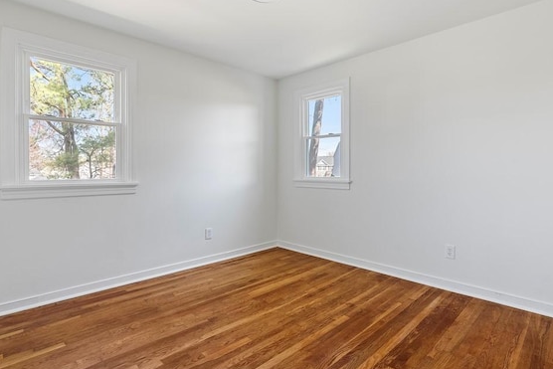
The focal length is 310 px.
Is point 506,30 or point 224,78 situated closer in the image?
point 506,30

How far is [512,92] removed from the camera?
2.50 meters

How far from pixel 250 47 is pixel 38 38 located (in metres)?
1.86

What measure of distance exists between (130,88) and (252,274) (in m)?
2.30

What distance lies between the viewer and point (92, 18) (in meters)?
2.72

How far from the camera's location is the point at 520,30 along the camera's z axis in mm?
2441

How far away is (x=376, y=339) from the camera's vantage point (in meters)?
2.08

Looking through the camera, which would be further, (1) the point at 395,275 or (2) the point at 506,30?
(1) the point at 395,275

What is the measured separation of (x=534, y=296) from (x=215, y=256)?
125 inches

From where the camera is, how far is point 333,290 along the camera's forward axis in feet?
9.55

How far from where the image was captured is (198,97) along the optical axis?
3627 mm

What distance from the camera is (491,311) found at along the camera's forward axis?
245 cm

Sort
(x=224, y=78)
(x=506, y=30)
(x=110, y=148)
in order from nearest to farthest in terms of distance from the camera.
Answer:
(x=506, y=30)
(x=110, y=148)
(x=224, y=78)

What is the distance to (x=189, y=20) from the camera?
8.95 ft

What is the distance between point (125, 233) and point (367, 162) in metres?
2.69

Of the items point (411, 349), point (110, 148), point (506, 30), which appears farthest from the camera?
point (110, 148)

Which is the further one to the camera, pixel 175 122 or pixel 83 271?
pixel 175 122

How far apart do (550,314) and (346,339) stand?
1693 millimetres

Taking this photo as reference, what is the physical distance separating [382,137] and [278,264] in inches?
75.1

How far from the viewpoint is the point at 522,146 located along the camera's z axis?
246cm

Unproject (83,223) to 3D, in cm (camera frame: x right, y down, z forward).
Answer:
(-177, 35, 286)

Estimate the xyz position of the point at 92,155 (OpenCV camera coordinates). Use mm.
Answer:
(-1737, -275, 2951)

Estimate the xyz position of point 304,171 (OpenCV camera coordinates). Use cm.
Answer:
(40, -18, 429)
